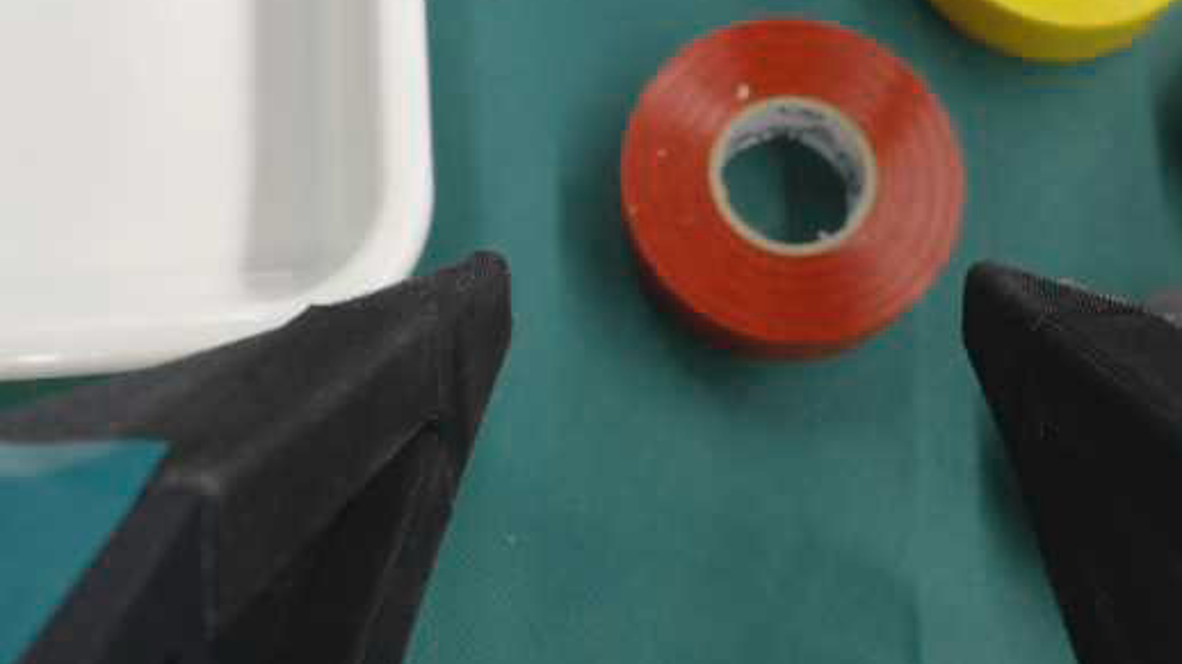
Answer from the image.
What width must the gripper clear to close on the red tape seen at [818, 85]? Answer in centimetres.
The red tape seen at [818, 85]: about 7.3 cm.

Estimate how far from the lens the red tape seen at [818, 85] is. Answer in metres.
0.317 m from the camera.

